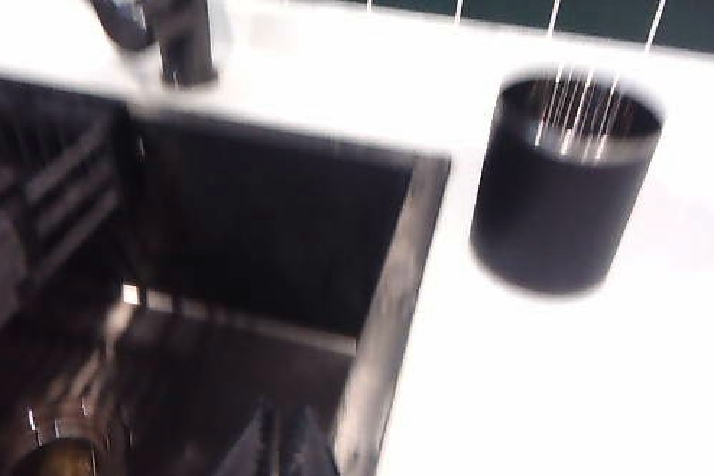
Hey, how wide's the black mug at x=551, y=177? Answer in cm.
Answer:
I'd put it at 7.9 cm.
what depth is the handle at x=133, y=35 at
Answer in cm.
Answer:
Looks like 46.9 cm.
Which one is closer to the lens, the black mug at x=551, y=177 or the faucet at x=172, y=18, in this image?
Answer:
The black mug is in front.
